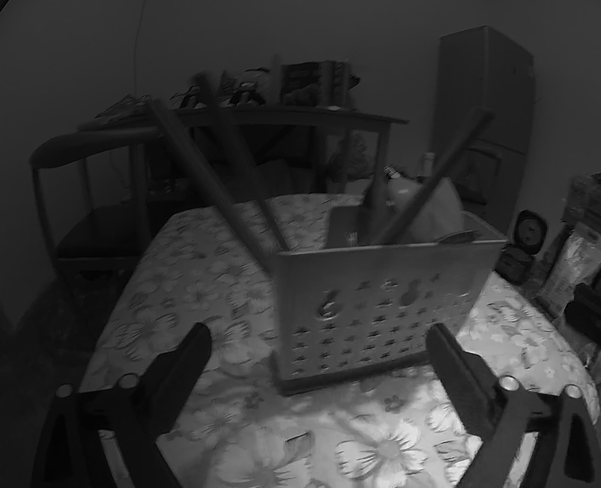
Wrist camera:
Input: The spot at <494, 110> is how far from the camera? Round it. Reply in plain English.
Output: It's roughly 131 centimeters from the lens.
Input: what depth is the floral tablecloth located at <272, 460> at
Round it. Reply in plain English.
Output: Estimated at 14 centimeters.
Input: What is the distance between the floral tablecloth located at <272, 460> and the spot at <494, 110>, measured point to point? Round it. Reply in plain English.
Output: I'd say 209 centimeters.
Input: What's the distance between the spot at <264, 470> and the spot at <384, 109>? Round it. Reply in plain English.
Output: That's roughly 227 centimeters.
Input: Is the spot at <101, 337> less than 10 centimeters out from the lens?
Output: No
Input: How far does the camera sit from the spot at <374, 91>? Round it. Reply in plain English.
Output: The camera is 182 centimeters from the spot at <374, 91>.
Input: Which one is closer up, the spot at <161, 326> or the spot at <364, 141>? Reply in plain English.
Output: The spot at <161, 326> is closer.
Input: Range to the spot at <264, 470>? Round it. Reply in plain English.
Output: 13 centimeters or so.
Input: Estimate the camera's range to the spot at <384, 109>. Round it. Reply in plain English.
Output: 189 centimeters or so.
